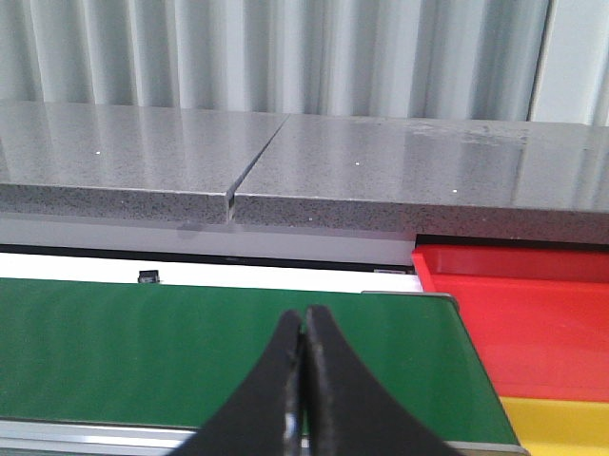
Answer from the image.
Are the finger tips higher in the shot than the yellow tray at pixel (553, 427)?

Yes.

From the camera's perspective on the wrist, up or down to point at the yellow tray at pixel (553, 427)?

Down.

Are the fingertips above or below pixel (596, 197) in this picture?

Below.

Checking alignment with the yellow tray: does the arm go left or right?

Right.

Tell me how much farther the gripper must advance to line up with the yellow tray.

6.4 inches.

